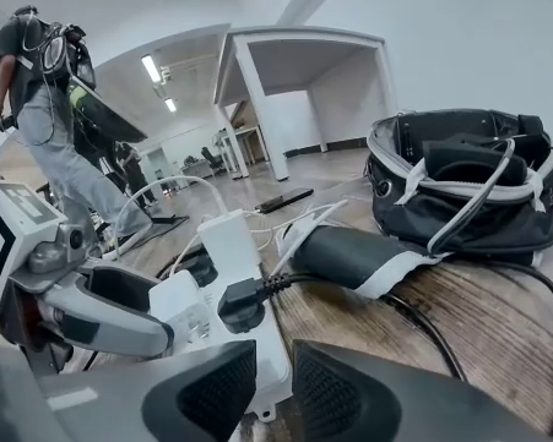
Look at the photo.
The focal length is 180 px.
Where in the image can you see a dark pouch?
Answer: (347, 260)
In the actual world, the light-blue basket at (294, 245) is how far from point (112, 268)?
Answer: No light-blue basket in view
